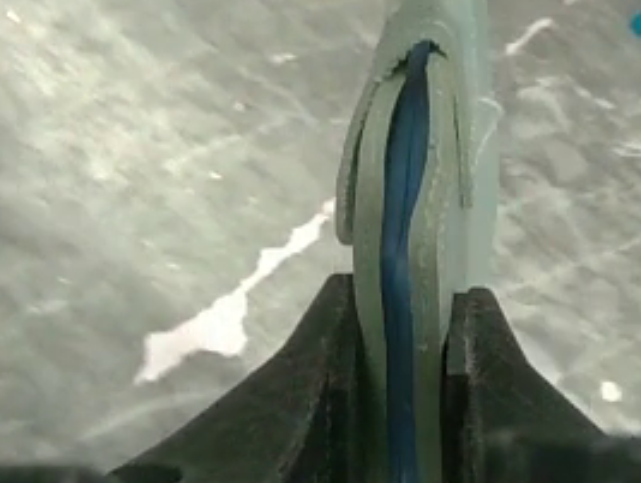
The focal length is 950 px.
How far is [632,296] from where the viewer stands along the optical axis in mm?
351

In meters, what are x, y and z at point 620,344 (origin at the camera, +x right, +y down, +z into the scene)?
(0.112, 0.039, 0.343)

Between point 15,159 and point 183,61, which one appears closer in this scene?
point 15,159

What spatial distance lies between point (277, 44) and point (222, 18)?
20 mm

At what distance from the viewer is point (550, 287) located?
1.106ft

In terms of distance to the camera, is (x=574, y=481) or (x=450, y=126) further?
(x=450, y=126)

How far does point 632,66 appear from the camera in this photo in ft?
1.255

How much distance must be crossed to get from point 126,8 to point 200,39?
24 mm

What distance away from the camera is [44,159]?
0.281 m

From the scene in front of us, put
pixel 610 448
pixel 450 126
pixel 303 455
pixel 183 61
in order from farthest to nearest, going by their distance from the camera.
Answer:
pixel 183 61 > pixel 450 126 > pixel 303 455 > pixel 610 448

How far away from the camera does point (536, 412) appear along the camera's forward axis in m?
0.092

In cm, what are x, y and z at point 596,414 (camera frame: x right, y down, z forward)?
(9.9, 6.2, 33.1)

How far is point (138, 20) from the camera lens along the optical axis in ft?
0.992

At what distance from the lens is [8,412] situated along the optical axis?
261mm

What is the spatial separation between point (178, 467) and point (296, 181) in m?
0.229

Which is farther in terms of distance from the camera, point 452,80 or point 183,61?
point 183,61

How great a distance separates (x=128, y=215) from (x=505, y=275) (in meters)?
0.131

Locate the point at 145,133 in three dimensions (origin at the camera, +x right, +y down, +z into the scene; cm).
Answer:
(-5.2, -3.3, 29.4)

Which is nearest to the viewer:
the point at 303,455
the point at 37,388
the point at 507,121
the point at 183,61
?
the point at 303,455

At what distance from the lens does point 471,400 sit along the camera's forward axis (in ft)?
0.318

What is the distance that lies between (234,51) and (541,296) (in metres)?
0.137

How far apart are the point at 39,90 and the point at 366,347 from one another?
0.187 metres

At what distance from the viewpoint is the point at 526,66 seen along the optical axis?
0.360 m
